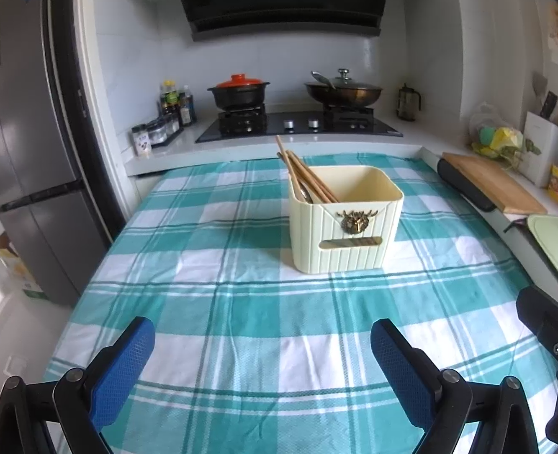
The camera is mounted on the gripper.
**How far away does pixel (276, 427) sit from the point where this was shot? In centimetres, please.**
20.9 cm.

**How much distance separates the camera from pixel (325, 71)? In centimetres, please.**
112.1 cm.

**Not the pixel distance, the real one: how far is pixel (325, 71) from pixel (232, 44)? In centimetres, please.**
47.7 cm.

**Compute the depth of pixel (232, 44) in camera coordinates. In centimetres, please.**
103.0 cm.

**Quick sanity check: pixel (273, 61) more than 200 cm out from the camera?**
No.

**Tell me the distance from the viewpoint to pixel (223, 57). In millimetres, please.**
1062 mm.

